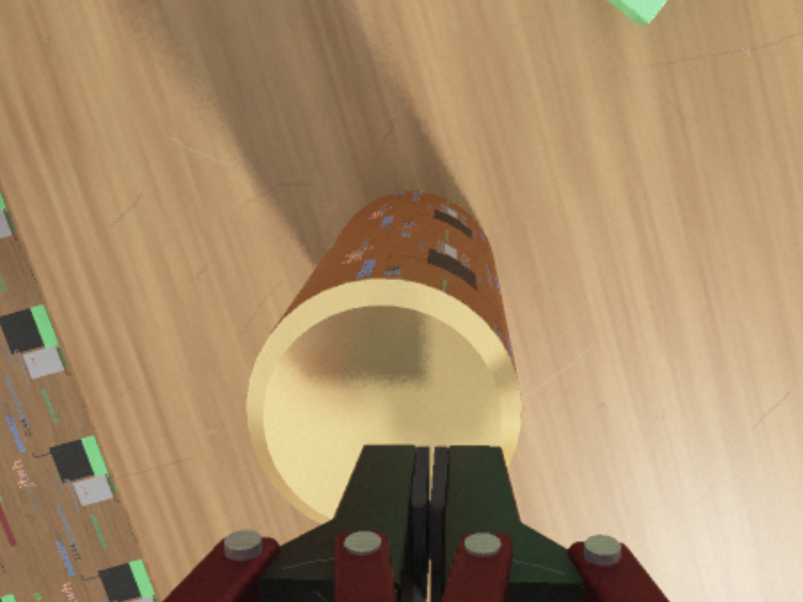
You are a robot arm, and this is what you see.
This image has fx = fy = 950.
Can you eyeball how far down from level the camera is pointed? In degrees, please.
About 76°

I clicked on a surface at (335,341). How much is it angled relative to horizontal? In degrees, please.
About 0°

